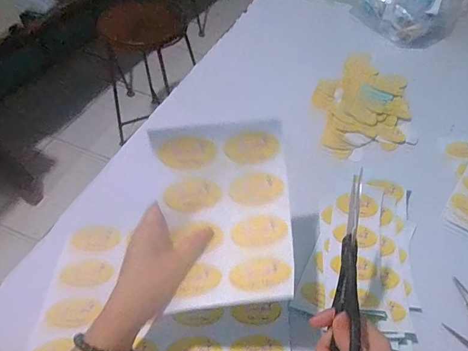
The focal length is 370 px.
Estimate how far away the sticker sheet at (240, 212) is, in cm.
40.2
